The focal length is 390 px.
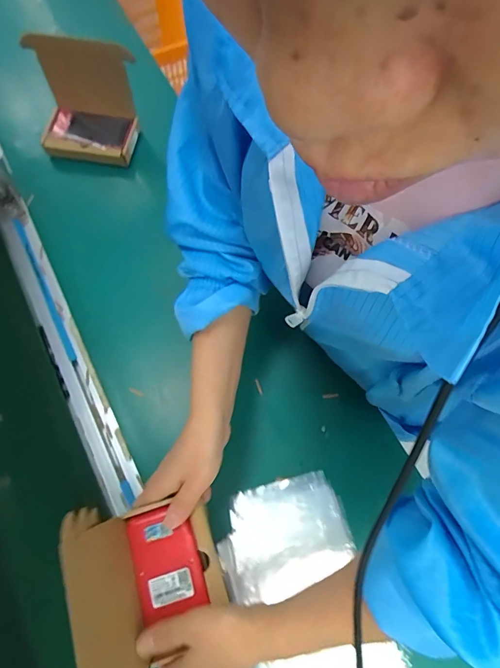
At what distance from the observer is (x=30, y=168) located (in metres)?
0.702

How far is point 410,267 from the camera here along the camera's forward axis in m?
0.190

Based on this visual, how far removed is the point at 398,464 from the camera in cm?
47.6

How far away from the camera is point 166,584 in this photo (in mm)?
371

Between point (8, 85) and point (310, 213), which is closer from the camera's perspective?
point (310, 213)

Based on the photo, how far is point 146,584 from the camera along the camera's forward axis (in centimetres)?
37.0

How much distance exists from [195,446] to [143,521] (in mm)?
99

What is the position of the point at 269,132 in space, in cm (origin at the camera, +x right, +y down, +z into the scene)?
(1.1, -11.1, 21.3)

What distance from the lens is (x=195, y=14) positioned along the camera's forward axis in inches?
8.97

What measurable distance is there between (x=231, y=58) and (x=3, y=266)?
2.074 feet

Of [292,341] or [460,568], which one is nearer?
[460,568]

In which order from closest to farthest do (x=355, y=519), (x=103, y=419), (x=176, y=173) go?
(x=176, y=173) < (x=355, y=519) < (x=103, y=419)

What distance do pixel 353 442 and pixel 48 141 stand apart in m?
0.672

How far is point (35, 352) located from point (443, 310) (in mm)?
834

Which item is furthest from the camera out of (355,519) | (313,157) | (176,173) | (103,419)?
(103,419)

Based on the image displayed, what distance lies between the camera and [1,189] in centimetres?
60.8

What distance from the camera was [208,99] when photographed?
0.257 m

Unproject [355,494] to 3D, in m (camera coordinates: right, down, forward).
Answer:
(0.125, 0.191, 0.461)

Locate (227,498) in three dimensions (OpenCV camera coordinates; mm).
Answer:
(-26, 192, 454)

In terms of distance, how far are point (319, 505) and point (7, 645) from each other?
22.22 inches

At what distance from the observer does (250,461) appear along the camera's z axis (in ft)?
1.553

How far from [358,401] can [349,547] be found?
0.169 metres

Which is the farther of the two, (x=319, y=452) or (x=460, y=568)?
(x=319, y=452)
